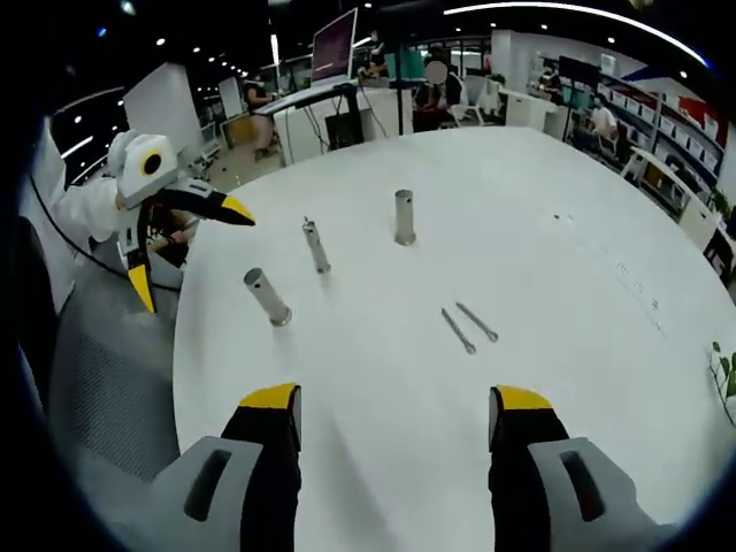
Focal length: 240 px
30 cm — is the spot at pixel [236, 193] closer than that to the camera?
No.

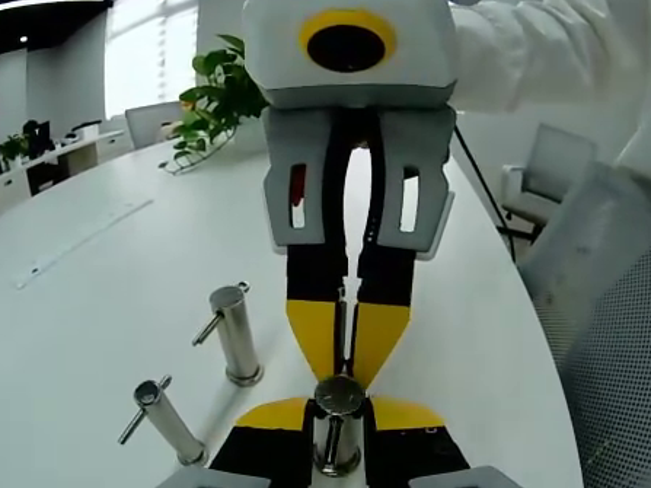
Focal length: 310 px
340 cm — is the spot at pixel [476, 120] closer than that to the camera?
Yes.

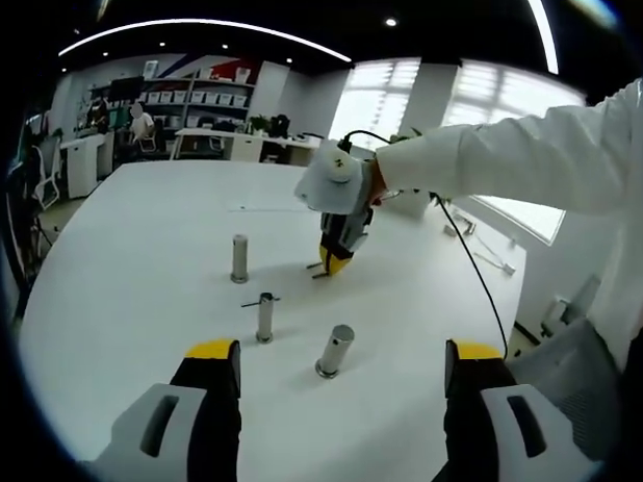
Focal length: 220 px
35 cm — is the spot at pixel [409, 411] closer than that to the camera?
Yes.

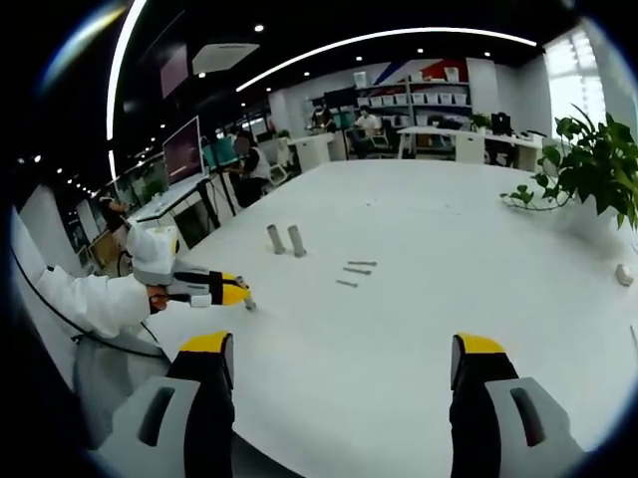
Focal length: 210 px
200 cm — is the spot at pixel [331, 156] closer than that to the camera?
No.

